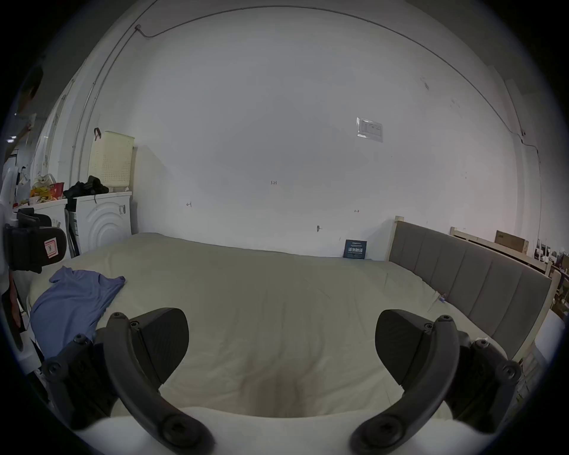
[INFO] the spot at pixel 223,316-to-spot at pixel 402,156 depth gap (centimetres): 59
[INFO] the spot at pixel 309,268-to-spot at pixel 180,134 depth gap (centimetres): 15
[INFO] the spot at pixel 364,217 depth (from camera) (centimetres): 114
